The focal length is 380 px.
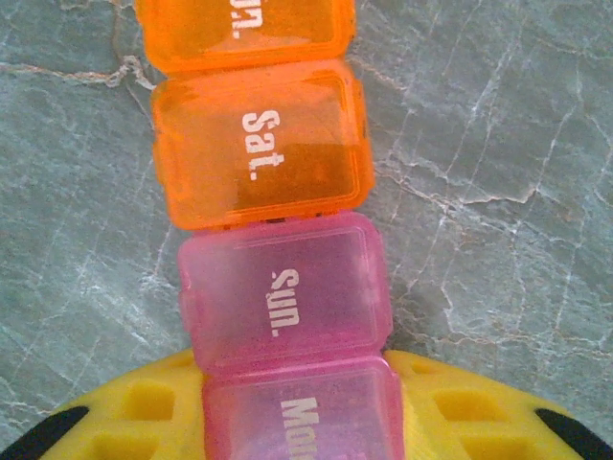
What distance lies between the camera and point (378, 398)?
0.236 feet

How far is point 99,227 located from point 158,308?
0.025 m

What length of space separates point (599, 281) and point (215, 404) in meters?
0.098

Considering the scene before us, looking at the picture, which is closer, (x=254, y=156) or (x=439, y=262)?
(x=254, y=156)

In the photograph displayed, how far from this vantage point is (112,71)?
0.092 meters

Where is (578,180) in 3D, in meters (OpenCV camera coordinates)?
(0.068, -0.012, 0.094)

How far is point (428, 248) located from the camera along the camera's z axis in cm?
9.5

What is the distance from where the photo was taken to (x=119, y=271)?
95 mm

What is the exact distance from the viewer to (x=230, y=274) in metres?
0.071

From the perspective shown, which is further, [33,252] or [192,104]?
[33,252]

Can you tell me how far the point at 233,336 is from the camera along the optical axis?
71mm

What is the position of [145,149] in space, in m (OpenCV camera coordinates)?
(-0.041, -0.019, 0.094)

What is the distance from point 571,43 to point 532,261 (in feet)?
0.180

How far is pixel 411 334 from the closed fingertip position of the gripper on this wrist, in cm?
2.7

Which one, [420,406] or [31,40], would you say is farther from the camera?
[31,40]

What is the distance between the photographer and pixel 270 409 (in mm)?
70

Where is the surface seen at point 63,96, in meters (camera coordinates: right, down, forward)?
(-0.062, -0.033, 0.093)

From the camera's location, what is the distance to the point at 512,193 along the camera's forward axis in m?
0.094

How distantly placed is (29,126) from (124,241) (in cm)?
3.7

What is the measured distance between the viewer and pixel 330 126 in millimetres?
70

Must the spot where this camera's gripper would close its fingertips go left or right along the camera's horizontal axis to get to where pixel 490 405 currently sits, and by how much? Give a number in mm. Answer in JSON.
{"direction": "right", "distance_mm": 33}

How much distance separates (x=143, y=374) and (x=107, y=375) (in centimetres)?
3.1

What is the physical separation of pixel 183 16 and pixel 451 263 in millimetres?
81

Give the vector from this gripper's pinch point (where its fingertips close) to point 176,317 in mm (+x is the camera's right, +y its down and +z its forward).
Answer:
(-35, -12, 3)
